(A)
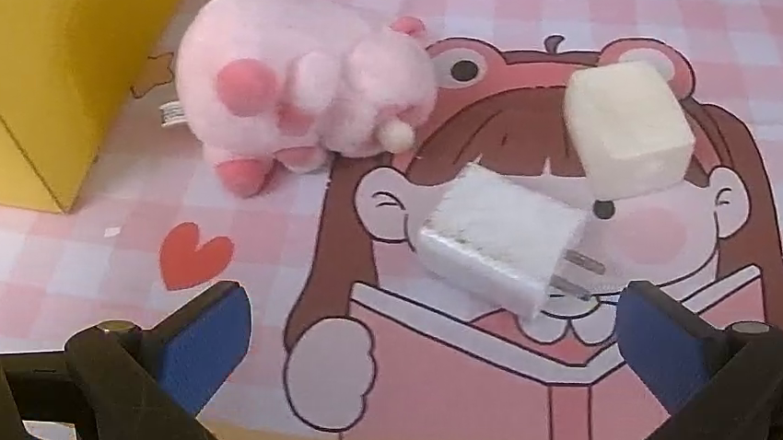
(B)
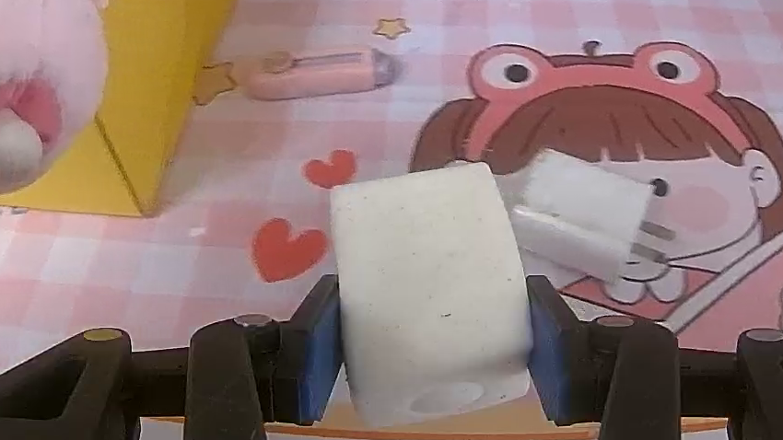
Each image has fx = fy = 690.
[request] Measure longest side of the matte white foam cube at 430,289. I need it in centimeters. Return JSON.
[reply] {"value_cm": 5.1}
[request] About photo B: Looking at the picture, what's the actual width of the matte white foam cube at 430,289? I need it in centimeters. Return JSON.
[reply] {"value_cm": 3.6}
